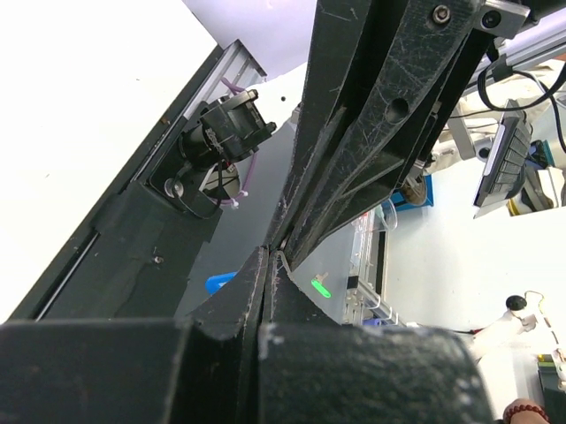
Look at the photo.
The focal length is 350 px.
<question>I'd like to know which is nearer the camera: point <242, 20> or point <232, 321>.</question>
<answer>point <232, 321></answer>
<question>Find how much deeper point <122, 228> is than point <320, 221> in this image.</question>
<answer>11.0 inches</answer>
<question>Could you work out the distance between point <141, 267> and point <65, 132>?</question>
<answer>7.2 inches</answer>
<question>What's the range from the camera to point <116, 175>?</question>
<answer>17.4 inches</answer>
<question>How far from the camera would you say point <65, 132> is?</question>
<answer>15.9 inches</answer>
<question>is point <141, 267> closer than 30 inches to the camera</question>
<answer>yes</answer>
